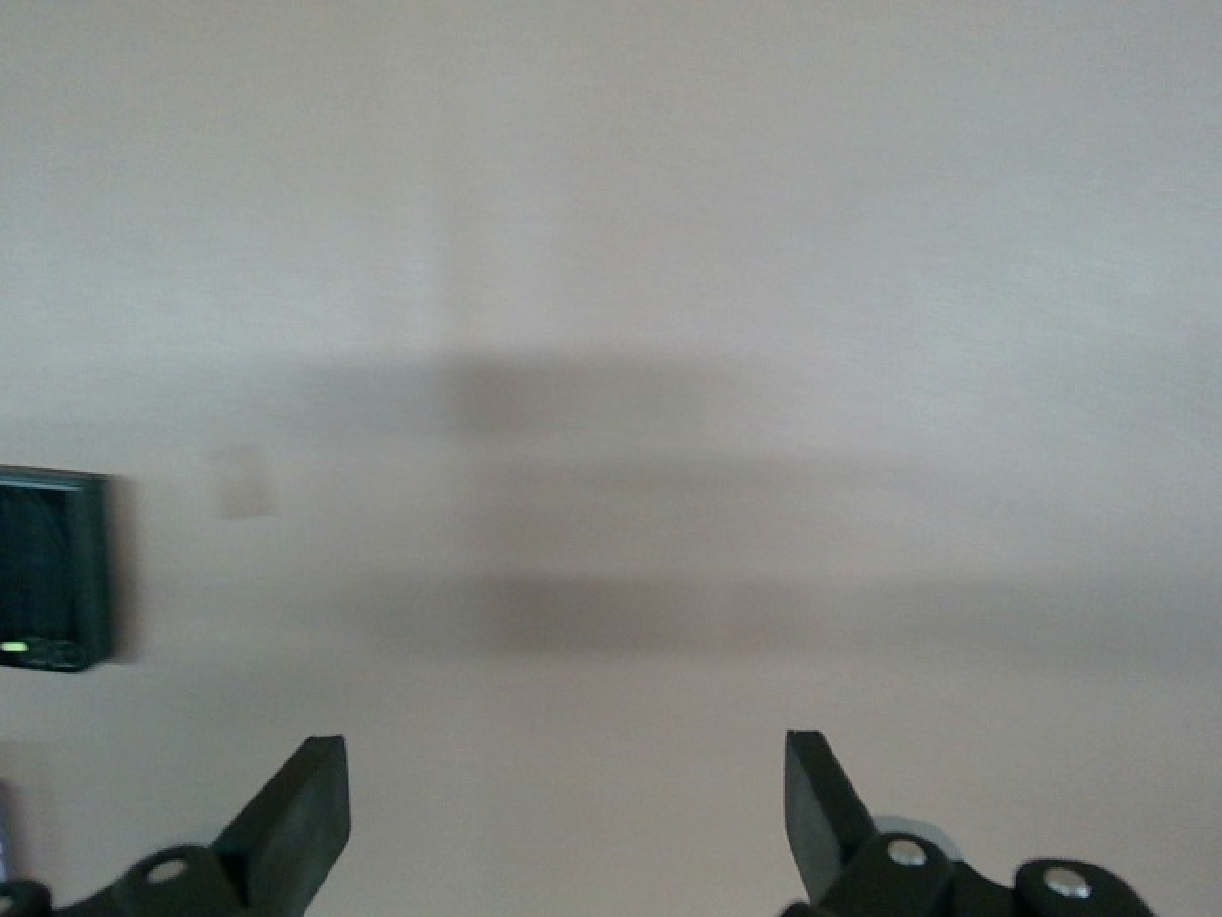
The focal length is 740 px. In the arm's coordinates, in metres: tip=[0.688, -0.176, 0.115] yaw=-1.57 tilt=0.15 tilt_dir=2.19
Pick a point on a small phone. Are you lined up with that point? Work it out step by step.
Small phone: at (48, 572)
Where the gripper would land: (630, 571)
Error right in the picture ≈ -0.241 m
Error up in the picture ≈ -0.002 m
Picture right, in the arm's axes = (cos(yaw), sin(yaw)) = (cos(-1.57), sin(-1.57)) = (0.001, -1.000)
Picture up, in the arm's axes = (-sin(yaw), cos(yaw)) = (1.000, 0.001)
Move = error right × picture right + error up × picture up = -0.241 × (0.001, -1.000) + (-0.002) × (1.000, 0.001) = (-0.002, 0.241) m
Goal = tip + move = (0.688, -0.176) + (-0.002, 0.241) = (0.686, 0.065) m
Length of the move = √((-0.002)² + 0.241²) = 0.241 m
Lined up (within 0.02 m)? 0.241 ≥ 0.02, so no
